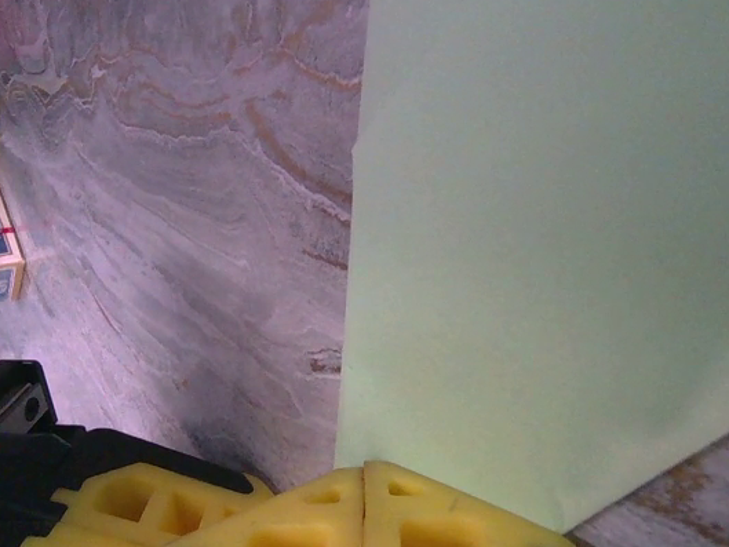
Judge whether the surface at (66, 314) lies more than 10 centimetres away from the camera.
Yes

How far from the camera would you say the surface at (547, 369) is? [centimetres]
Approx. 6.4 centimetres

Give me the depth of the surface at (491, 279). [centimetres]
Approx. 6.7 centimetres

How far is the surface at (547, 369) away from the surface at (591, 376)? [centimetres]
Approx. 0.5 centimetres

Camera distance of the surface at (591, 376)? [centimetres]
Approx. 6.0 centimetres

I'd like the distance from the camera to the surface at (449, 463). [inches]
Approx. 3.1 inches

